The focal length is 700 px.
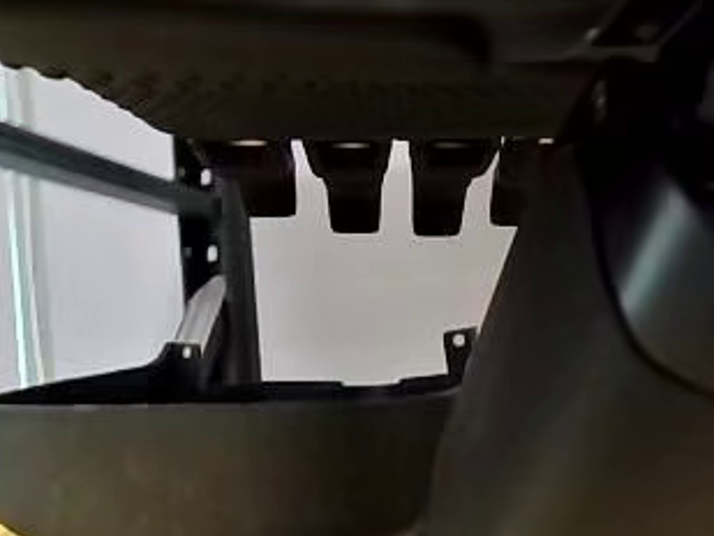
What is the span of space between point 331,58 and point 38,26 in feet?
0.079

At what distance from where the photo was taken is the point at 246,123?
9.7 centimetres

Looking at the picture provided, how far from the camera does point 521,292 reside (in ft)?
0.210

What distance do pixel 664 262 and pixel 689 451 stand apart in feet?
0.050

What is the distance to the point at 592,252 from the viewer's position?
0.177ft

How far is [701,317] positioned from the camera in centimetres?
4.8

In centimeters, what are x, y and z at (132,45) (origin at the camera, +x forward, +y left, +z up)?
(6.1, 1.9, 1.9)

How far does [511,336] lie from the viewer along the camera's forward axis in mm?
65

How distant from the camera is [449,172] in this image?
14.9cm

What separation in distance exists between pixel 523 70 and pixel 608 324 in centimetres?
2.3

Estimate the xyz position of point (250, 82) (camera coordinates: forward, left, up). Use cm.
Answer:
(7.2, 1.1, 1.9)

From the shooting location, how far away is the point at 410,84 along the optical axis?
6.9 cm

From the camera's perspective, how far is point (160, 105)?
0.088 metres

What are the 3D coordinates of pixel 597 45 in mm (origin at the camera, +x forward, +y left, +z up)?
(54, -19, 17)

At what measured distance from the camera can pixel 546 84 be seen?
0.065m

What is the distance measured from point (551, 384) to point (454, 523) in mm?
24

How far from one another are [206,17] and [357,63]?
1.3 centimetres

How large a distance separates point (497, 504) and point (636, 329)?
0.025m
